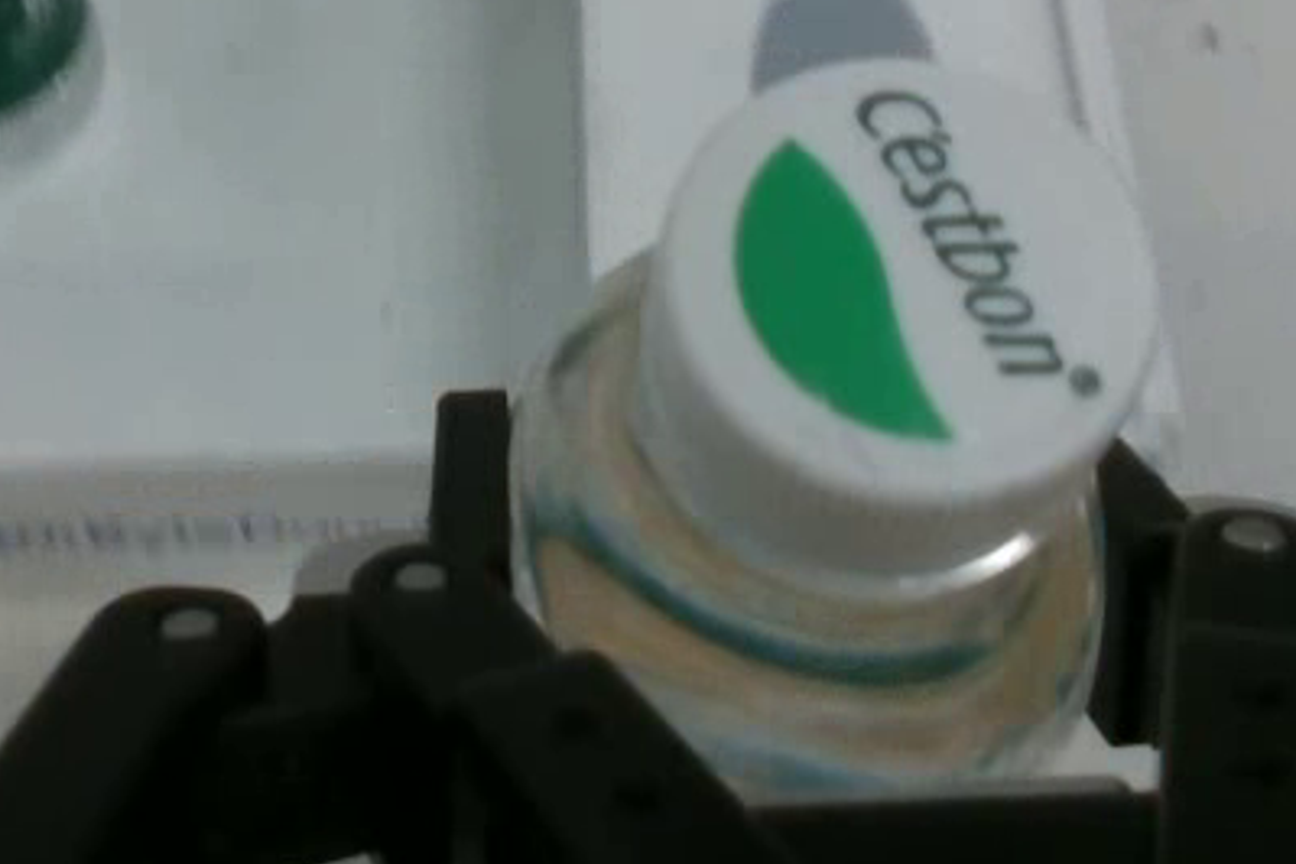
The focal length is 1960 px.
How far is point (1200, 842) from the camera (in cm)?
10.3
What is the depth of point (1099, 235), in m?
0.14
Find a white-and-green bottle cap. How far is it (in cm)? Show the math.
Position in the image: (898, 313)
Opposite edges: (842, 571), (954, 77)
Size in pixels = sqrt((954 - 842)**2 + (571 - 77)**2) = 507 px
Physical size ~ 3.8 cm
Distance from the camera = focal length * physical size / size in pixels = 1960 * 3.8 / 507 = 14.7 cm
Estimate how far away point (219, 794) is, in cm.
13.3
